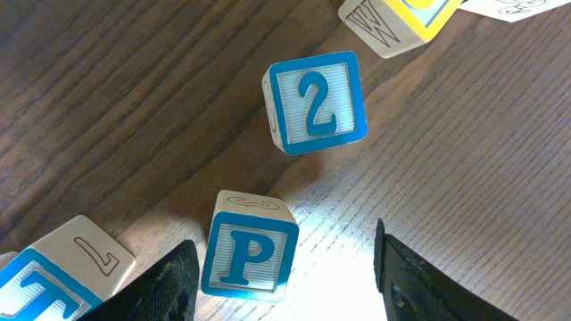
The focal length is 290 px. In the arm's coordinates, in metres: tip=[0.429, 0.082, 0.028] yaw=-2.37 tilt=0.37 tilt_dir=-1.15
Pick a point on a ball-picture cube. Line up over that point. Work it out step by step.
Ball-picture cube: at (395, 25)
Where the gripper would land: (281, 263)
Error right in the image ≈ 0.040 m
Error up in the image ≈ 0.081 m
Image right, in the arm's axes = (cos(yaw), sin(yaw)) = (cos(-2.37), sin(-2.37)) = (-0.717, -0.697)
Image up, in the arm's axes = (-sin(yaw), cos(yaw)) = (0.697, -0.717)
Move = error right × image right + error up × image up = 0.040 × (-0.717, -0.697) + 0.081 × (0.697, -0.717) = (0.028, -0.086) m
Target = tip + move = (0.429, 0.082) + (0.028, -0.086) = (0.457, -0.004) m
Length of the move = √(0.028² + (-0.086)²) = 0.090 m
Already lined up (within 0.02 m)? 0.090 ≥ 0.02, so no
